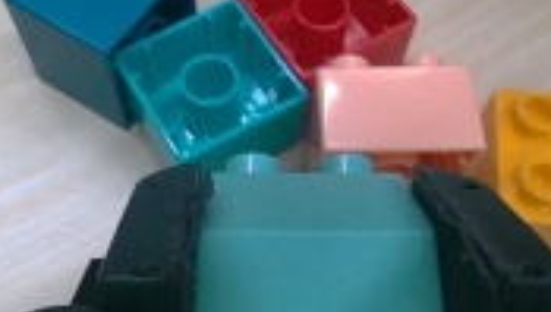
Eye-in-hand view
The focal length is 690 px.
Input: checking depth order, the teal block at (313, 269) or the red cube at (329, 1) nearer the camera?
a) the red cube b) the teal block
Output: b) the teal block
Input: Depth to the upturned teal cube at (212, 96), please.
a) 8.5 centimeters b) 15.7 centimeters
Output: b) 15.7 centimeters
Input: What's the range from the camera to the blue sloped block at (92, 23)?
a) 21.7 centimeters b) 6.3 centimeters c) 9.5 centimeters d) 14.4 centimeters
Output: d) 14.4 centimeters
